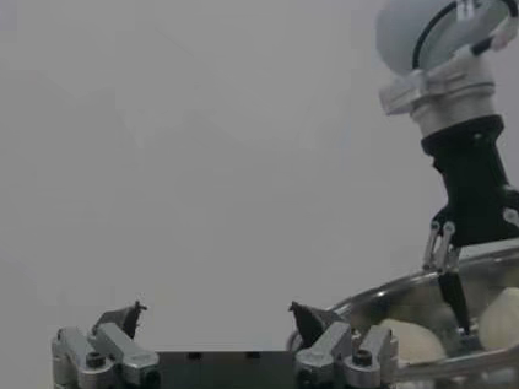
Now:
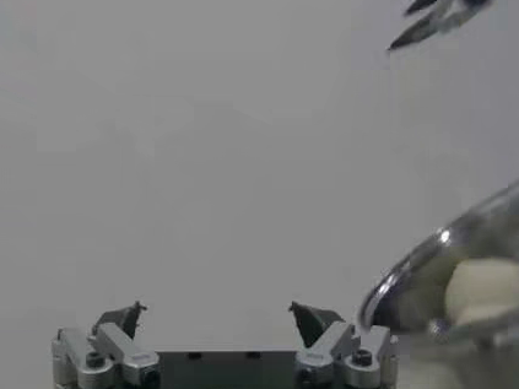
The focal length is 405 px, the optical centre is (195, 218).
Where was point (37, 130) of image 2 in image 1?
[35, 88]
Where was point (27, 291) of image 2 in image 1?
out of view
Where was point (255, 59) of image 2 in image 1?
[260, 84]
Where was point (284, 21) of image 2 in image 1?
[295, 57]
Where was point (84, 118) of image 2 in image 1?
[84, 90]
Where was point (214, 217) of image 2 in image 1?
[181, 219]
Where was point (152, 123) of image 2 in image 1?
[148, 114]
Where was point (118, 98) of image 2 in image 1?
[122, 81]
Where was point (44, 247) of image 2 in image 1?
[10, 202]
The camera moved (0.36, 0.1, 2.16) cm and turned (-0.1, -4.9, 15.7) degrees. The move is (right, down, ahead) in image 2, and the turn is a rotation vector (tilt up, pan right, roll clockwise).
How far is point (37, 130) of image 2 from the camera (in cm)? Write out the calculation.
Match in image 1: (35, 88)
Lens distortion: small
Without the rotation = (35, 88) rotated by (0.1, 4.9, -15.7) degrees = (45, 133)
Parallax in x = 45 - 37 = 8 px, too small to triangulate
Depth: about 64.0 cm
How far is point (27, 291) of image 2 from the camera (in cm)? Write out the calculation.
Match in image 1: out of view, so can't triangulate
Depth: about 60.4 cm
